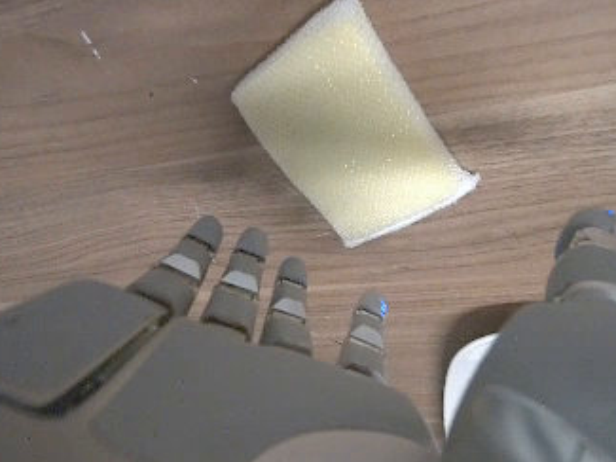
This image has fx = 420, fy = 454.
Input: Identify whichever of the spot at column 19, row 377 and the spot at column 370, row 216 lies farther from the camera. Return JSON.
Output: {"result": "spot at column 370, row 216"}
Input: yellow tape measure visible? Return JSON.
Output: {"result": false}
Input: How far into the scene is the yellow sponge at column 353, row 120, counting from the camera, in m? Return JSON.
Output: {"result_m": 0.20}
